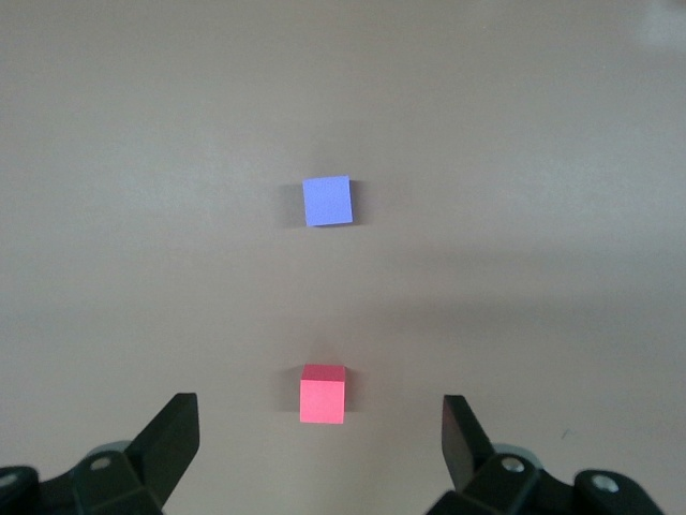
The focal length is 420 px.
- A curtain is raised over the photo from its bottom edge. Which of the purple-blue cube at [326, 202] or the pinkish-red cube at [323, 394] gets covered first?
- The pinkish-red cube.
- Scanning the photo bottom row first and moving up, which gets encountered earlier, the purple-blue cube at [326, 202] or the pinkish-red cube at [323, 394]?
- The pinkish-red cube.
